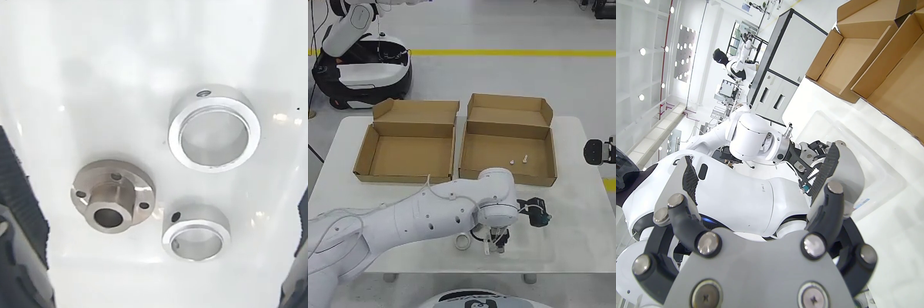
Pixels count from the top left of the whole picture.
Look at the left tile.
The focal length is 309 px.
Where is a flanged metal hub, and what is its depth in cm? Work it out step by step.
Position in the image: (111, 198)
Edges: (92, 162), (134, 225)
Size in the image = sqrt((134 - 92)**2 + (225 - 162)**2) = 76 px
Actual size ~ 4.7 cm
Distance = focal length * actual size / size in the image = 309 * 4.7 / 76 = 19.1 cm
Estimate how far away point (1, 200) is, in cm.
8.9
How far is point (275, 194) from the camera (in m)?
0.204
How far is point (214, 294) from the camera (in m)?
0.273
